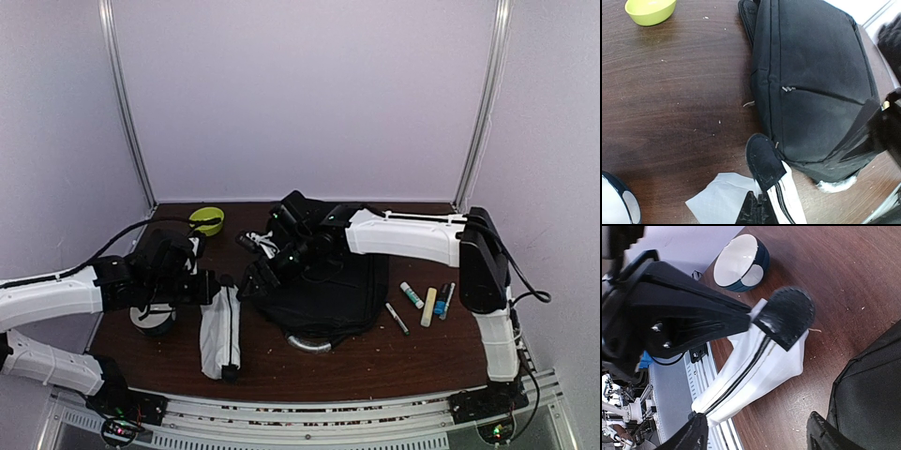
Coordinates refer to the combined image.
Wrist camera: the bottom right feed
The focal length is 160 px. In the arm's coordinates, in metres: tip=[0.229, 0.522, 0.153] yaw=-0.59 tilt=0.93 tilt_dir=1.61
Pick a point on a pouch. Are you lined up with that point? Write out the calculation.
Pouch: at (756, 375)
Going straight down, the gripper lands at: (817, 398)
Offset right in the image ≈ -0.010 m
Offset up in the image ≈ 0.031 m
Image right, in the arm's axes = (cos(yaw), sin(yaw)) = (cos(-0.59), sin(-0.59)) = (0.831, -0.556)
Image up, in the arm's axes = (-sin(yaw), cos(yaw)) = (0.556, 0.831)
Move = offset right × image right + offset up × image up = -0.010 × (0.831, -0.556) + 0.031 × (0.556, 0.831) = (0.009, 0.031) m
New position = tip + move = (0.229, 0.522) + (0.009, 0.031) = (0.238, 0.553) m
Distance to move = √(0.009² + 0.031²) = 0.032 m
Lined up (within 0.02 m)? 0.032 ≥ 0.02, so no
